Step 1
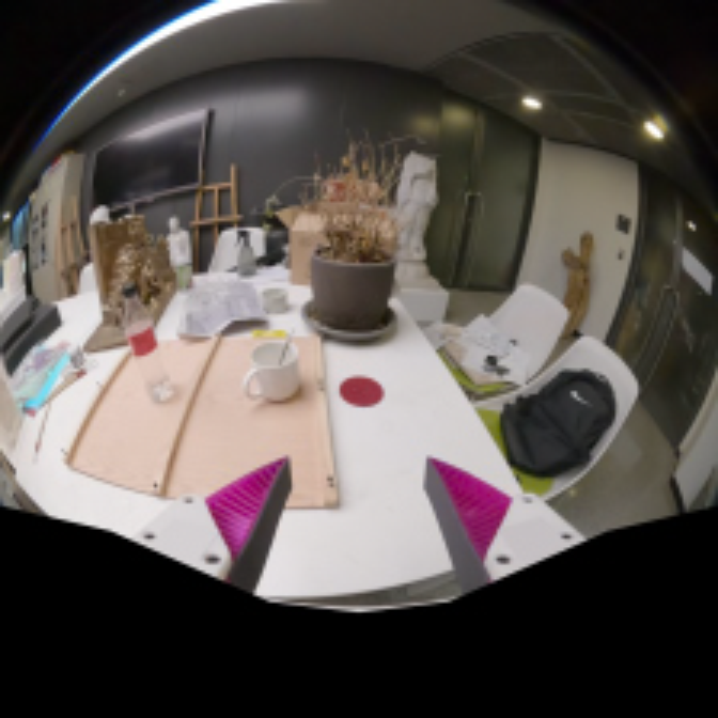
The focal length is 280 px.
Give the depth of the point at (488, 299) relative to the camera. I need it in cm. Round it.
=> 334 centimetres
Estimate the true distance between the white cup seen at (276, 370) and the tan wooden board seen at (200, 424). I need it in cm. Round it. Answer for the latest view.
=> 18 centimetres
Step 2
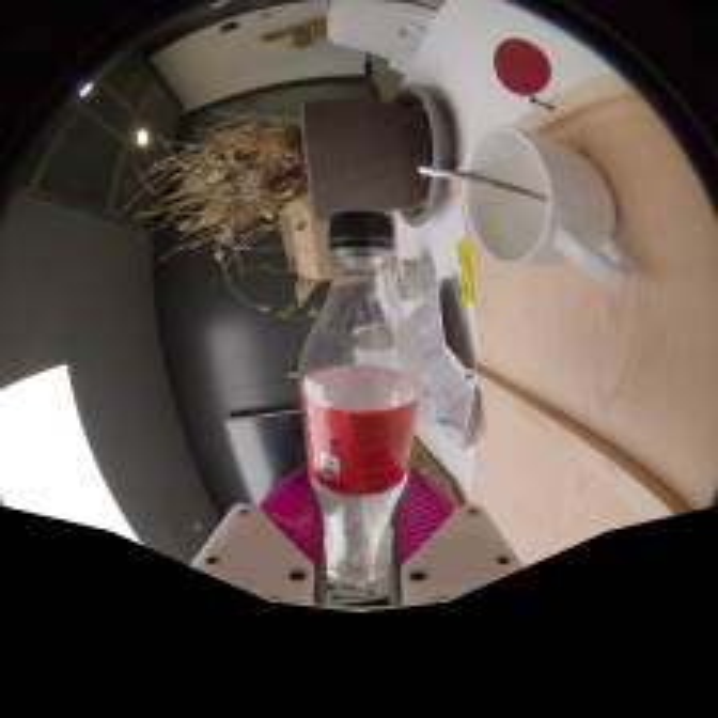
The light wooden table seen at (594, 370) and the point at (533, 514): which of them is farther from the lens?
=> The point at (533, 514)
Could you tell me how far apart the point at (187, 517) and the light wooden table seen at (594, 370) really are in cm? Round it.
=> 308 centimetres
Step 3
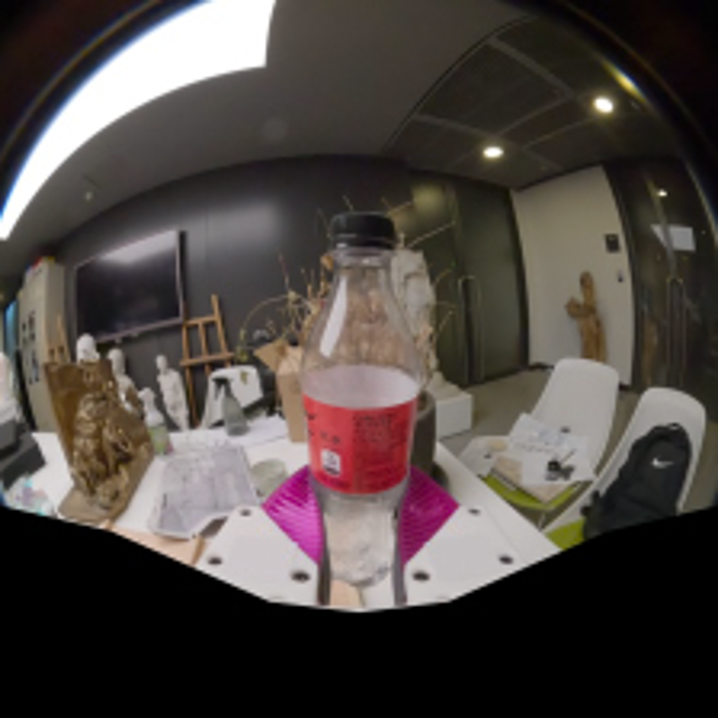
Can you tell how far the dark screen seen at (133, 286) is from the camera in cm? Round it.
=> 185 centimetres
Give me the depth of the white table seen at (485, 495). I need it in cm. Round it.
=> 45 centimetres
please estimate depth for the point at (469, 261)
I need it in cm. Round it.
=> 295 centimetres
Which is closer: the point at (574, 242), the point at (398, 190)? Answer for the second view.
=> The point at (574, 242)
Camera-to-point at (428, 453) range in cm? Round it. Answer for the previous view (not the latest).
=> 67 centimetres
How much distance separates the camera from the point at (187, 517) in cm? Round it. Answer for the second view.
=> 201 centimetres
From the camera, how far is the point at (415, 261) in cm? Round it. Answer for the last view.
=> 214 centimetres
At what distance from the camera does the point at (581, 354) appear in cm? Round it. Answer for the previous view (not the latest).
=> 18 centimetres
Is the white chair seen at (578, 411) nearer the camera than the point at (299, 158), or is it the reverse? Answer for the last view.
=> The white chair seen at (578, 411)
